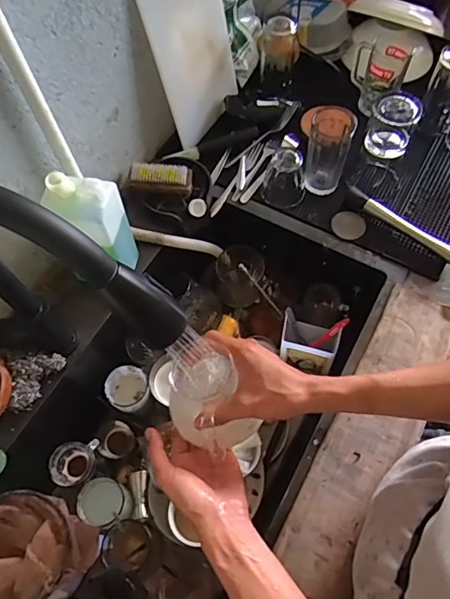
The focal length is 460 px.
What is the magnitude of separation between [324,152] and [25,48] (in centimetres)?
47.2

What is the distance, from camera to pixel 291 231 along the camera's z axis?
0.803 metres

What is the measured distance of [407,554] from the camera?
459mm

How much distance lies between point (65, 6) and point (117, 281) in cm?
39.6

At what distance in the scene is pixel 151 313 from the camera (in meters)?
0.415

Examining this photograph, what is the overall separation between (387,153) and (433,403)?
434 millimetres

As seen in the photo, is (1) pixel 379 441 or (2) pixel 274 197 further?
(2) pixel 274 197

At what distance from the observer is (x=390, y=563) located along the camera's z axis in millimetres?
468

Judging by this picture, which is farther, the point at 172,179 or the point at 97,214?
the point at 172,179

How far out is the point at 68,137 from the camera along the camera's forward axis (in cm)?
67.4

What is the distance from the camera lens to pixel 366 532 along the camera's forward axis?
0.522m

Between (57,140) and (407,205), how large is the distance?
58.7 centimetres

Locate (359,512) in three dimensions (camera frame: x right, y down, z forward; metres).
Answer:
(0.171, 0.266, 0.588)

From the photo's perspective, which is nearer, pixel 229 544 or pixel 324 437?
pixel 229 544

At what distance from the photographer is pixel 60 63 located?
588 millimetres

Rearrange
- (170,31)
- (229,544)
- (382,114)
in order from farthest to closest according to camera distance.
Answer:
(382,114)
(170,31)
(229,544)

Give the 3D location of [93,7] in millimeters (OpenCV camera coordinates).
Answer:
(-168, -380, 596)

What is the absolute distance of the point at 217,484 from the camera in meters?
0.531

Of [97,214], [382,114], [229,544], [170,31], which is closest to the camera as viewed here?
[229,544]

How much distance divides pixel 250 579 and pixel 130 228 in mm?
522

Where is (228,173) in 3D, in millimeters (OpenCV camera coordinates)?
(9, -235, 857)

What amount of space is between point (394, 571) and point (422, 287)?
1.413 ft

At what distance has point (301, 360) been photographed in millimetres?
781
